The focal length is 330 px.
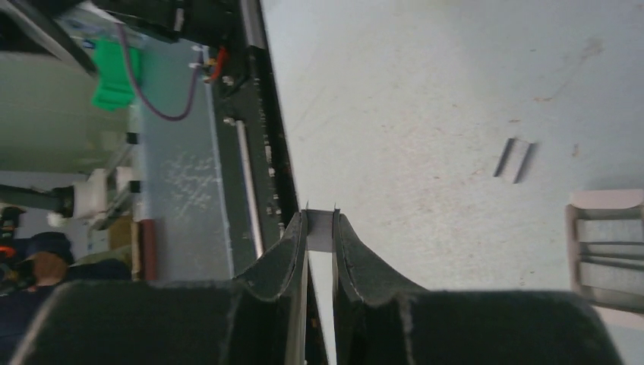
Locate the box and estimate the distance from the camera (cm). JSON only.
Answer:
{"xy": [608, 252], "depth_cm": 16.9}

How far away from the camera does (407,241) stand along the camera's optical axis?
0.259 m

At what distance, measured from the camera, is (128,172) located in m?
0.833

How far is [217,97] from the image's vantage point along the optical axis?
484mm

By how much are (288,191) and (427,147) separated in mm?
183

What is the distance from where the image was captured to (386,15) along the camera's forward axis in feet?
0.911

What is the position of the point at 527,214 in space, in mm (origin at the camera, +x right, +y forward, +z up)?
(124, 199, -20)

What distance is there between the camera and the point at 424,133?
9.88 inches

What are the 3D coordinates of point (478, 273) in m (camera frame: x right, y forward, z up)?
(0.104, 0.219, -0.061)

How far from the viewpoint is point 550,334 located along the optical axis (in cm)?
3.1

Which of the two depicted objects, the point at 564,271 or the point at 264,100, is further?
the point at 264,100

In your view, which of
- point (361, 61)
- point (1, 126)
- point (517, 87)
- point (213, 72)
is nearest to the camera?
point (517, 87)

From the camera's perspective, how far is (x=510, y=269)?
0.205 metres

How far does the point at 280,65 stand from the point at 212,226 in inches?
10.15

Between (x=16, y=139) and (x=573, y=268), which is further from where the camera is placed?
(x=16, y=139)

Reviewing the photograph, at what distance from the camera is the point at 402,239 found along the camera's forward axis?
0.262 metres

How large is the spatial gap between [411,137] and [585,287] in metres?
0.144

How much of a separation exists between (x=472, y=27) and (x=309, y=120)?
17.5 cm
